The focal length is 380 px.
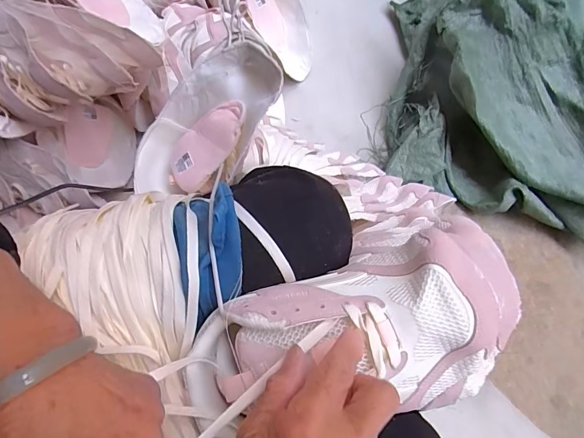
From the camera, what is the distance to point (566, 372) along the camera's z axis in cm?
67.9

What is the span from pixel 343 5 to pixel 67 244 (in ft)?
2.787

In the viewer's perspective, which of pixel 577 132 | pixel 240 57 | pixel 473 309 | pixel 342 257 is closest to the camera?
pixel 473 309

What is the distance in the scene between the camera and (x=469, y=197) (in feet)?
2.442

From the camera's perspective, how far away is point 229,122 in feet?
1.473

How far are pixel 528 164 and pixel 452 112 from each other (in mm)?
216

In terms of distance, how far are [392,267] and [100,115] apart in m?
0.674

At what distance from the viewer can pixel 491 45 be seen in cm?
67.1

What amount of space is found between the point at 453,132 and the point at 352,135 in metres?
0.242

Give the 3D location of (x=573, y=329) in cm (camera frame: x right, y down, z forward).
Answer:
(53.0, 21.0, 70.3)

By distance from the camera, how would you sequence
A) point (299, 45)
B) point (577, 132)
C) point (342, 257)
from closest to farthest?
point (342, 257), point (577, 132), point (299, 45)

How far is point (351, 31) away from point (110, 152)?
598mm

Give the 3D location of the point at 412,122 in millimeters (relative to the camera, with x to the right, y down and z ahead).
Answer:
(241, -192, 752)

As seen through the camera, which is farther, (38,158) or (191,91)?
(38,158)

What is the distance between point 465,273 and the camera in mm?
264

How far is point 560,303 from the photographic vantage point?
0.716m

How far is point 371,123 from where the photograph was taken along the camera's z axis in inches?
31.97

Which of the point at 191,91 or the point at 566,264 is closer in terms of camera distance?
the point at 191,91

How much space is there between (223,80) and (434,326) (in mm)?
356

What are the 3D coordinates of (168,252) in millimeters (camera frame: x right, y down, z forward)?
(-96, 26, 292)

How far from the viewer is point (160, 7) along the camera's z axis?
0.764 meters

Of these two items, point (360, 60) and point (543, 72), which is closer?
point (543, 72)

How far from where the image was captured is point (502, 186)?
2.313 feet
